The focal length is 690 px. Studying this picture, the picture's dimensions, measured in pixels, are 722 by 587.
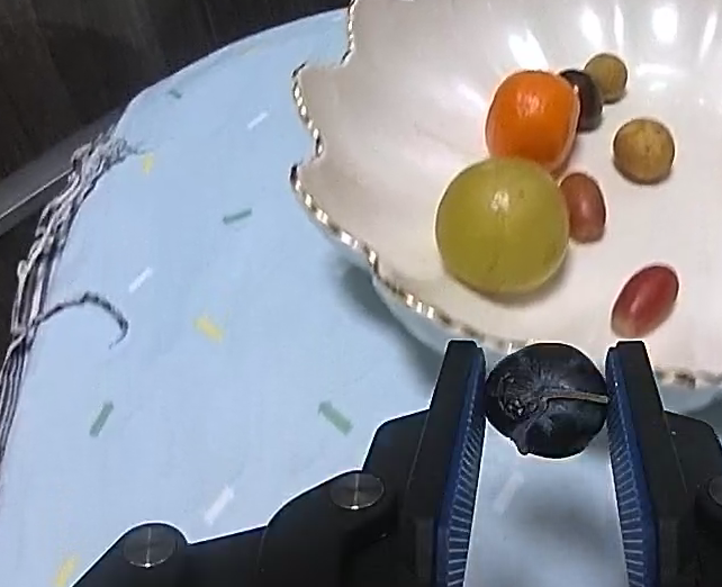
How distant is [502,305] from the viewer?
247mm

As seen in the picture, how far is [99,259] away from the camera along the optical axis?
0.312 m

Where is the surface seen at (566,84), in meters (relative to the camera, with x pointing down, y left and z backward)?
(-0.085, -0.083, -0.264)

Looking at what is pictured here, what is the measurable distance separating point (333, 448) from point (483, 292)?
0.077m

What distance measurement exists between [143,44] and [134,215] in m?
0.209

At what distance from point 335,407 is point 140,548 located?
0.171 metres

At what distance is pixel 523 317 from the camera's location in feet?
0.802

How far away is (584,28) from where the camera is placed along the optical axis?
32.2 centimetres

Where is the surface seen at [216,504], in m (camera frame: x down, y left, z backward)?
(0.073, 0.052, -0.229)

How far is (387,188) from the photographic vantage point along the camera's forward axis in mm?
276

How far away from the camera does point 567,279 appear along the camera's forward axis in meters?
0.252

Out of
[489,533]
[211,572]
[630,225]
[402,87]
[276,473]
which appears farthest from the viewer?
[402,87]

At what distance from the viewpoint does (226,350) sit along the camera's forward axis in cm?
26.9

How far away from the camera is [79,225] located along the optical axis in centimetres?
32.7

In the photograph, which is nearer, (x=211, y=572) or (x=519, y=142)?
(x=211, y=572)

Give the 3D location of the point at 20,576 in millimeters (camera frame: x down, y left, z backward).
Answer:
(105, 130, -218)

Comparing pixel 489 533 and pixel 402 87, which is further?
pixel 402 87

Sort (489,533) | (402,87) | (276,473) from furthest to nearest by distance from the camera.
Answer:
(402,87) → (276,473) → (489,533)

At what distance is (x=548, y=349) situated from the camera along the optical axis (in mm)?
119

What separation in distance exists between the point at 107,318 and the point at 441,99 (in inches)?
7.19

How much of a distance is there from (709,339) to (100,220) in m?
0.278

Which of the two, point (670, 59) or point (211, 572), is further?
point (670, 59)

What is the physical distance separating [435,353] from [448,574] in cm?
17.5
